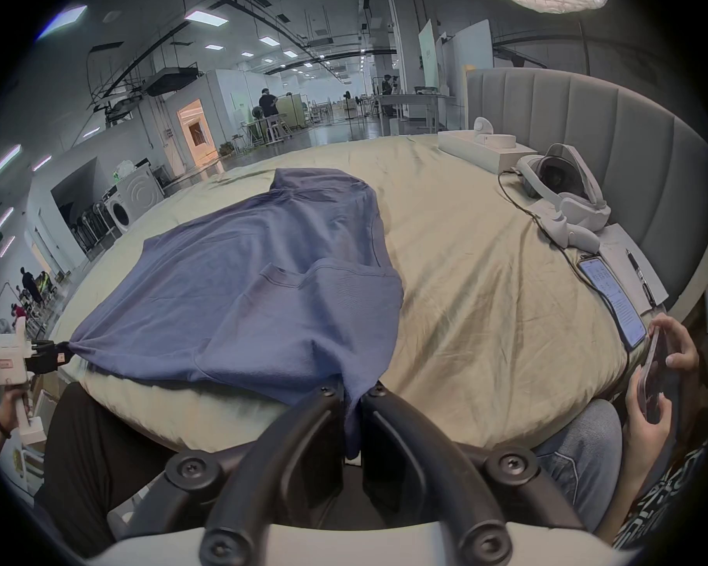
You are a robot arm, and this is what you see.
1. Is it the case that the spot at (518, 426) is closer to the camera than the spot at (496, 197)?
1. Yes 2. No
1
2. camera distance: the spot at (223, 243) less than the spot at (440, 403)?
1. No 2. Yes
1
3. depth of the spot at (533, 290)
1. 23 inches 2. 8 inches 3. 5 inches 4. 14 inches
2
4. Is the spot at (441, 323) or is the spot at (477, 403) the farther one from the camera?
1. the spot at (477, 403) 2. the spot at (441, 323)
2
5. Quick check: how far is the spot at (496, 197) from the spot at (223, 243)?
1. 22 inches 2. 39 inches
1
